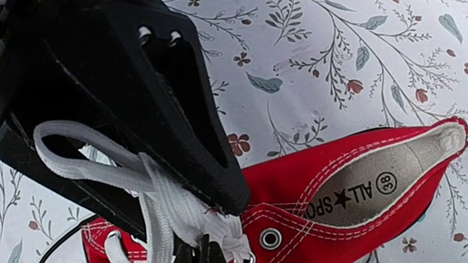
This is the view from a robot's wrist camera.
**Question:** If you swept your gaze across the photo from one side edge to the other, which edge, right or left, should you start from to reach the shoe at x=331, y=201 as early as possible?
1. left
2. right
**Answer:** 2

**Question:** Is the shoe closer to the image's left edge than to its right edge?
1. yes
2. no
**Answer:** 2

